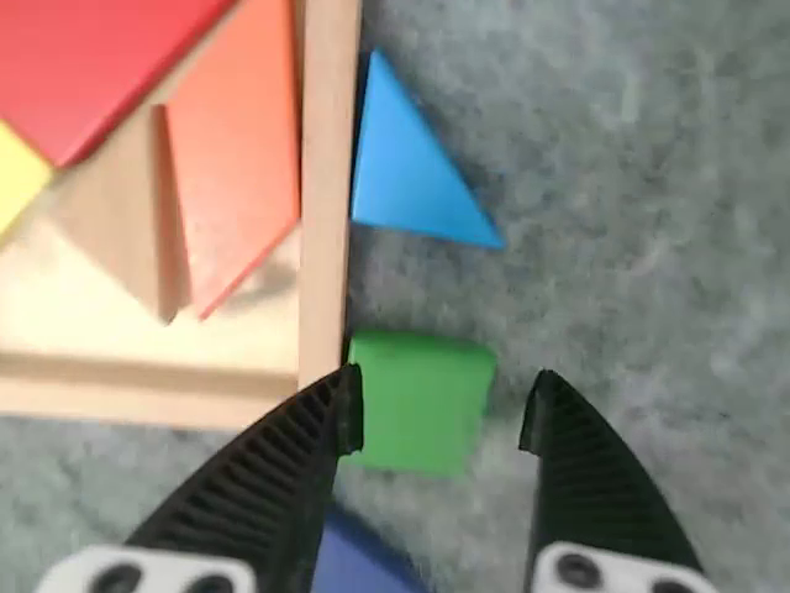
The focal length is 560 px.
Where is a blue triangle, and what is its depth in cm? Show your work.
Location: (407, 180)
Edge pixels: (352, 204), (441, 146)
Span in pixels = √((441 - 352)² + (204 - 146)²) = 106 px
Physical span ≈ 2.3 cm
Depth = focal length · physical span / span in pixels = 560 · 2.3 / 106 = 12.2 cm
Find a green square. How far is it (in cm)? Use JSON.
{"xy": [420, 402], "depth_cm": 13.9}
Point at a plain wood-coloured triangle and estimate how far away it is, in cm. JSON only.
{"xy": [111, 235], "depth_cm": 12.9}
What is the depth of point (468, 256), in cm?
13.4
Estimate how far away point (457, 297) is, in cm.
13.7
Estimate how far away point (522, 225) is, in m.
0.131
